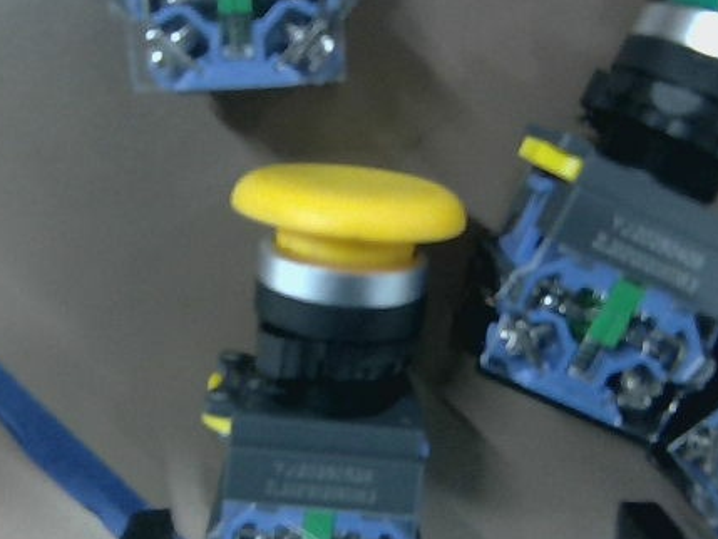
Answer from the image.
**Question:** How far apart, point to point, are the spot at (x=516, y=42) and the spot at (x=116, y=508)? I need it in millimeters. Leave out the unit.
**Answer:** 122

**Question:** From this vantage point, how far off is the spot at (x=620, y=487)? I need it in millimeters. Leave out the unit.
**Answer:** 163

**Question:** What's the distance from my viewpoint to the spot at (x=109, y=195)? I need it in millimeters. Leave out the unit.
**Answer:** 147

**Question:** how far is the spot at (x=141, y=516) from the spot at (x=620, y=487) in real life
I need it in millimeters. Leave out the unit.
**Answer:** 96

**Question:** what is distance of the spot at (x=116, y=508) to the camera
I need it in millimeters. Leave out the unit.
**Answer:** 159

